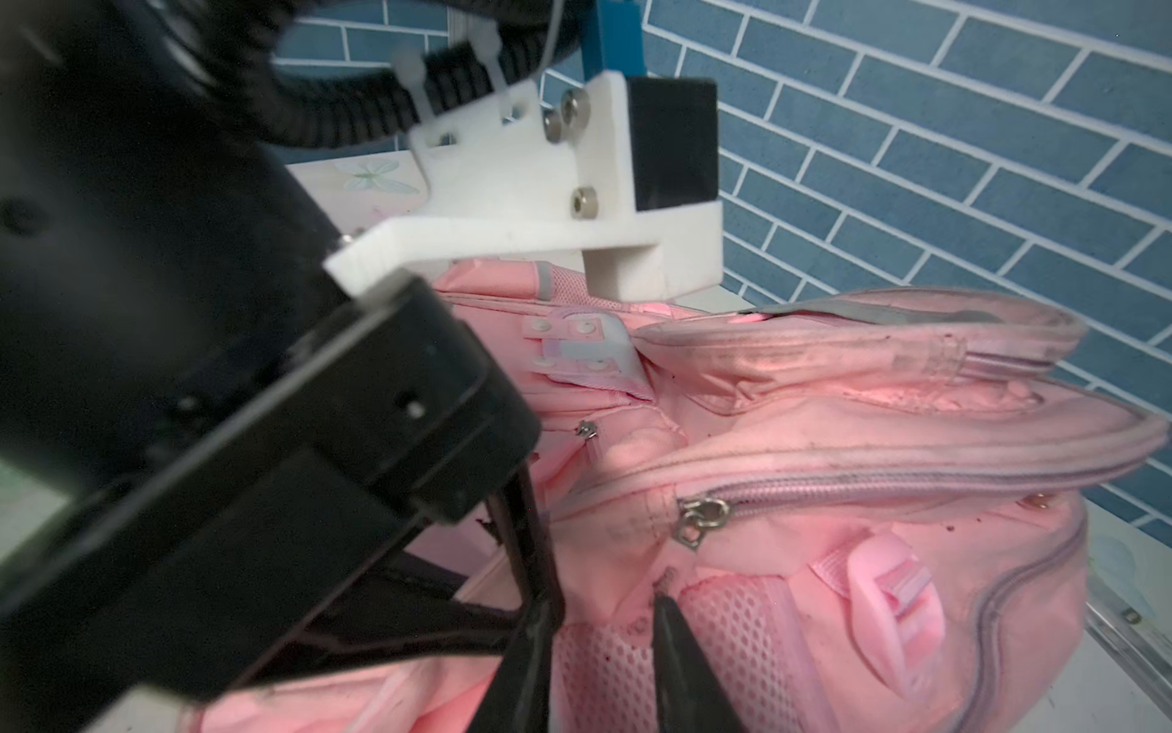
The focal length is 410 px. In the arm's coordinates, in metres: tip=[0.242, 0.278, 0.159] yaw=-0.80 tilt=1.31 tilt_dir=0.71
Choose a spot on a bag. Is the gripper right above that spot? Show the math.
Bag: pixel (824, 466)
Where the gripper would land: (575, 653)
Gap right in the image ≈ 0.078 m
Gap up in the image ≈ 0.047 m
Image right, in the arm's axes = (cos(yaw), sin(yaw)) = (cos(-0.80), sin(-0.80)) = (0.697, -0.717)
Image up, in the arm's axes = (-sin(yaw), cos(yaw)) = (0.717, 0.697)
Move = gap right × image right + gap up × image up = 0.078 × (0.697, -0.717) + 0.047 × (0.717, 0.697) = (0.088, -0.023) m
Goal = tip + move = (0.242, 0.278) + (0.088, -0.023) = (0.330, 0.255) m
Distance to move = √(0.088² + (-0.023)²) = 0.091 m
Lined up (within 0.02 m)? 0.091 ≥ 0.02, so no
